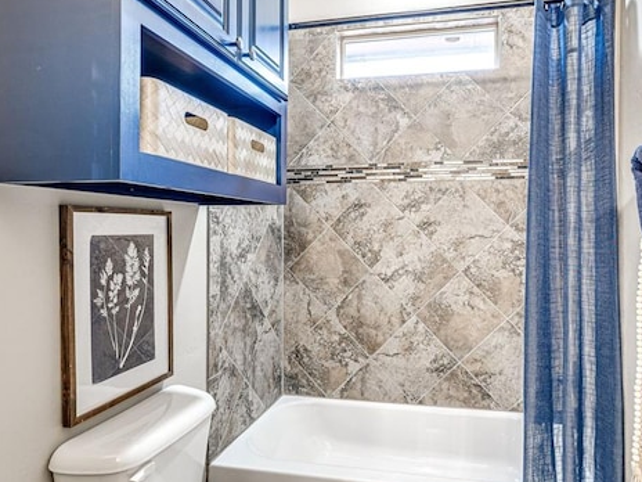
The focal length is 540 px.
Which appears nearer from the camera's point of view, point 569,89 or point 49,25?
point 49,25

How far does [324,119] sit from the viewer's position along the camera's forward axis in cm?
291

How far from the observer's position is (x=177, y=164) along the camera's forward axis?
3.93 ft

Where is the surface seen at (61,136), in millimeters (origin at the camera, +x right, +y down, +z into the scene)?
(-494, -199, 1025)

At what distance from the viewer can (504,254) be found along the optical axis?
2.69 m

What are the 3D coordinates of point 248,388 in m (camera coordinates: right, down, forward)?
(-0.34, 0.68, 2.51)

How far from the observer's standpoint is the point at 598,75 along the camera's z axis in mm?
1605

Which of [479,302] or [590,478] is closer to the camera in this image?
[590,478]

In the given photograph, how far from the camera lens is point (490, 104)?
268cm

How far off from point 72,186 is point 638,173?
1.19 meters

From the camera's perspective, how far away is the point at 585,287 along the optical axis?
1591 millimetres

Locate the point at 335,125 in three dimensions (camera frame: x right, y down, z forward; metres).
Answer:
(0.08, -0.62, 2.89)

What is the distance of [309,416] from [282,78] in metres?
1.81

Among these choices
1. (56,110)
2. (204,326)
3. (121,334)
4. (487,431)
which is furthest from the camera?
(487,431)

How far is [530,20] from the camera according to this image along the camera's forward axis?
263 centimetres

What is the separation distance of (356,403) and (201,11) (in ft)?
7.18

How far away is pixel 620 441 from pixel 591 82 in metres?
1.02

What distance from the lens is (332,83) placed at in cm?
288

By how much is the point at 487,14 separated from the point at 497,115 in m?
0.51

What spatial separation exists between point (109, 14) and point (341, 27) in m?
2.08

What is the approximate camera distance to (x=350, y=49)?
2928mm

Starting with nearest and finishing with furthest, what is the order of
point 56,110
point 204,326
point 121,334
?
1. point 56,110
2. point 121,334
3. point 204,326

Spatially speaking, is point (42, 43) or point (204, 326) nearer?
point (42, 43)
